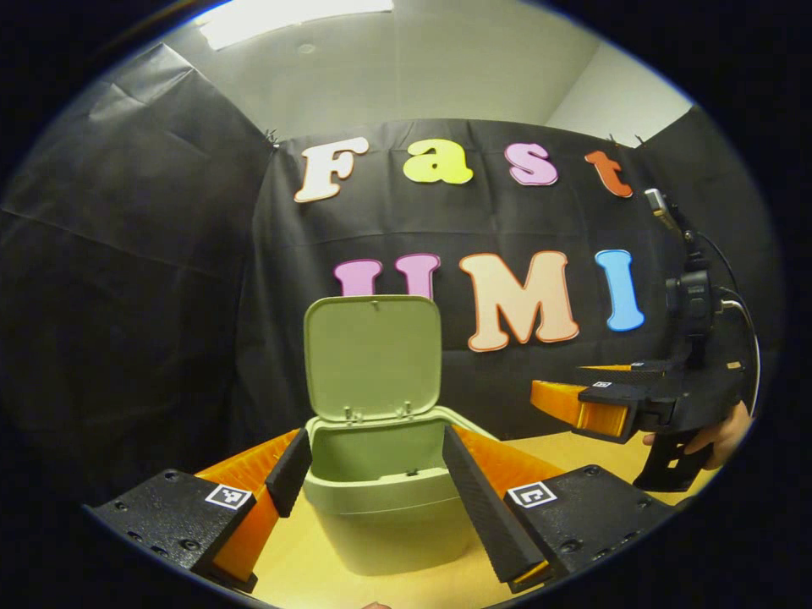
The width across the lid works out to 19 centimetres.
